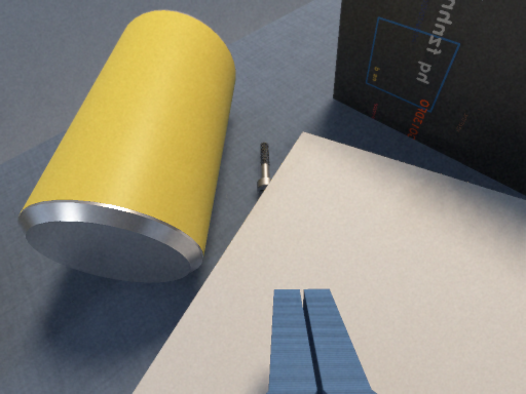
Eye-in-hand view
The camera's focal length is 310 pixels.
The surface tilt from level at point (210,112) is 68°.
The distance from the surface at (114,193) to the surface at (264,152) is 9.4 cm.
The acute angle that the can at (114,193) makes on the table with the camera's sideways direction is 86°.
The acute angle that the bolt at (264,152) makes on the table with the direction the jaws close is 89°.
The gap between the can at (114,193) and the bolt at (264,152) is 2.1 cm.
